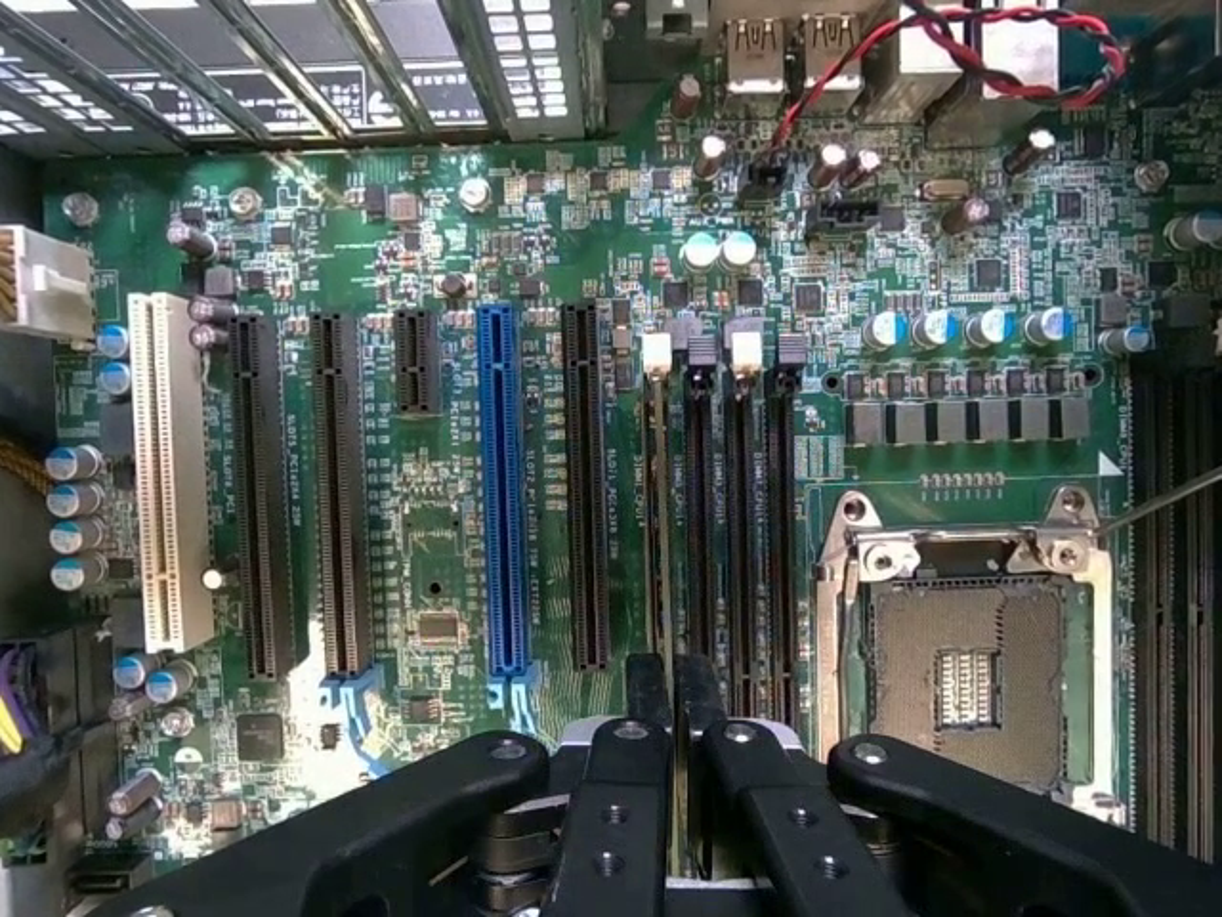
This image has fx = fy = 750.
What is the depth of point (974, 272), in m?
0.190
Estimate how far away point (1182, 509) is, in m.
0.192
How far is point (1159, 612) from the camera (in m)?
0.189
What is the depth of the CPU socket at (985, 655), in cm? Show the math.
Actual size: about 7.9 cm
Opposite edges: (813, 660), (1114, 652)
Size in the image = sqrt((1114 - 813)^2 + (660 - 652)^2) = 301 px
Depth = focal length * actual size / size in the image = 750 * 7.9 / 301 = 19.7 cm
